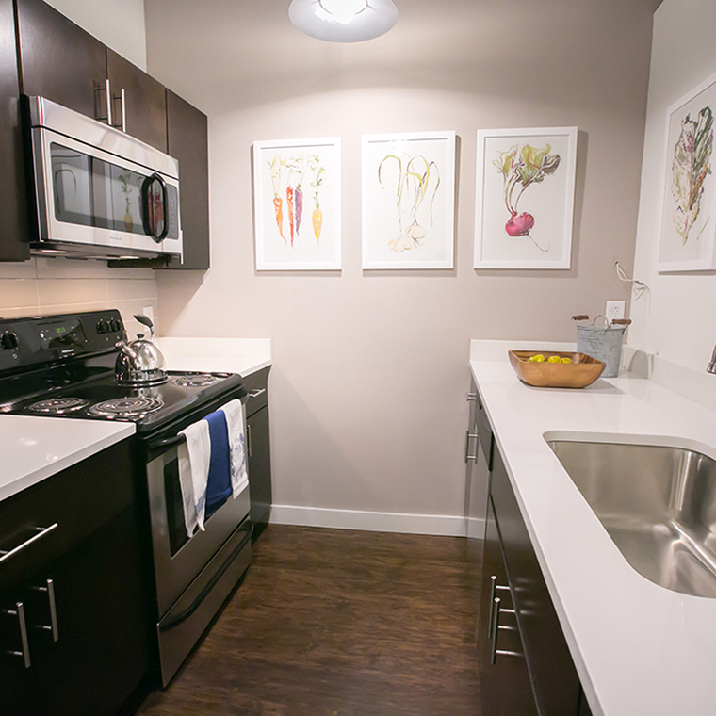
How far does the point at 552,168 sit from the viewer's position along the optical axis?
2.21 meters

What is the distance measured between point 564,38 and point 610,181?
645 mm

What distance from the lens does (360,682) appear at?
63.7 inches

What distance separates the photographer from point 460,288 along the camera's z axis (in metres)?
2.36

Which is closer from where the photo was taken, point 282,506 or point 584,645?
point 584,645

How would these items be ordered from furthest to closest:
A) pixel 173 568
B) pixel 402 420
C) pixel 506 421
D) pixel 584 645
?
1. pixel 402 420
2. pixel 173 568
3. pixel 506 421
4. pixel 584 645

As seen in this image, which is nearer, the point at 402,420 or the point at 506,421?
the point at 506,421

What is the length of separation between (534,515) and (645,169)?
1.97m

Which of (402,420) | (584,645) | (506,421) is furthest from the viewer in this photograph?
(402,420)

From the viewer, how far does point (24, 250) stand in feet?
4.69

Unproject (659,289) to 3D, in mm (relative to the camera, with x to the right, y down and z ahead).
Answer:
(1202, -272, 1971)

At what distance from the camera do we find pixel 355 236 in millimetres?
2396

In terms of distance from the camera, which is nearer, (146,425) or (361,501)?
(146,425)

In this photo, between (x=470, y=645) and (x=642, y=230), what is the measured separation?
1.84m

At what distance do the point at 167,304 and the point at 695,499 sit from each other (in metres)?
2.39

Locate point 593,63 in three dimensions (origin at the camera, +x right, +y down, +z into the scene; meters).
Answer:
(1.02, -1.28, 2.15)

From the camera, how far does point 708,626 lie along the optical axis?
1.80 ft

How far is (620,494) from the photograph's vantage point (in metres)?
1.21

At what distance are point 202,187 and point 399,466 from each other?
1700 millimetres

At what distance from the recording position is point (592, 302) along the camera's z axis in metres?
2.29

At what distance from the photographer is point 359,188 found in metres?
2.36

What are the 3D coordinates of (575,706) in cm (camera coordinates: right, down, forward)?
(25, 40, 57)

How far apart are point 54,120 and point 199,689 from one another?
1800 mm
